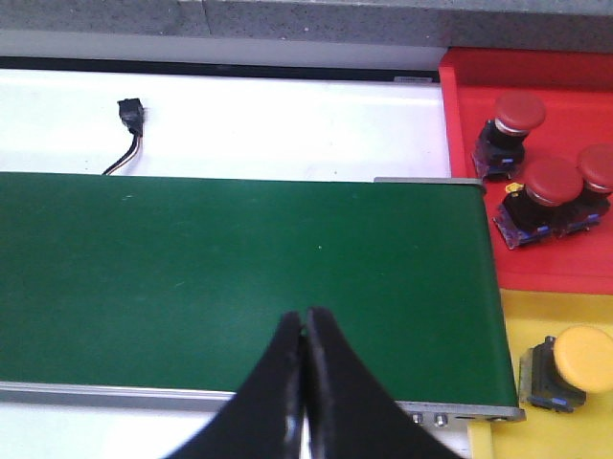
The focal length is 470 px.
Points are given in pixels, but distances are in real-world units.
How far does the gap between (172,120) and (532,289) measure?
0.348 m

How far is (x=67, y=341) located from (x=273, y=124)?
264 mm

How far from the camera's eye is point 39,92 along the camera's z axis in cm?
48.8

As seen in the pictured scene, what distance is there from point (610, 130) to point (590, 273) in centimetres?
15.6

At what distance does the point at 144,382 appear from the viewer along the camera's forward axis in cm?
27.2

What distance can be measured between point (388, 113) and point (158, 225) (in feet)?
0.829

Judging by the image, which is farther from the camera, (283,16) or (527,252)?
(283,16)

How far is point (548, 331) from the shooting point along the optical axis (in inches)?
13.63

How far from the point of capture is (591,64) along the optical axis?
1.421 feet

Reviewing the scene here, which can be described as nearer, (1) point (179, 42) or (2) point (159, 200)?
(2) point (159, 200)

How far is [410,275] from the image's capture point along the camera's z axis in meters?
0.301

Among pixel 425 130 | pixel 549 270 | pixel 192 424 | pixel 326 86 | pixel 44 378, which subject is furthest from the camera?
pixel 326 86

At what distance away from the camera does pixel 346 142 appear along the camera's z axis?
44.5 centimetres

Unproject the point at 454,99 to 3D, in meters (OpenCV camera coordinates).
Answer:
(0.135, -0.106, 0.424)

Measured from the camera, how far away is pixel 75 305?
29.6 cm

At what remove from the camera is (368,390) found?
7.8cm

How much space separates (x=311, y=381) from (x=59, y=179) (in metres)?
0.317

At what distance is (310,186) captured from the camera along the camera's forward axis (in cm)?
33.6

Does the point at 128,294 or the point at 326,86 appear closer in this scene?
the point at 128,294

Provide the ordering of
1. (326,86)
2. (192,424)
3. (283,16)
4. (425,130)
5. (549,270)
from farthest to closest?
(326,86) > (425,130) > (283,16) > (549,270) > (192,424)

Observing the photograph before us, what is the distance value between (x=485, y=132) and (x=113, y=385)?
33.0 centimetres

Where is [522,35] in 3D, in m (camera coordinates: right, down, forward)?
(0.188, -0.157, 0.409)

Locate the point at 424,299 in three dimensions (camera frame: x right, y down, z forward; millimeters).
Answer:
(75, 50, 293)
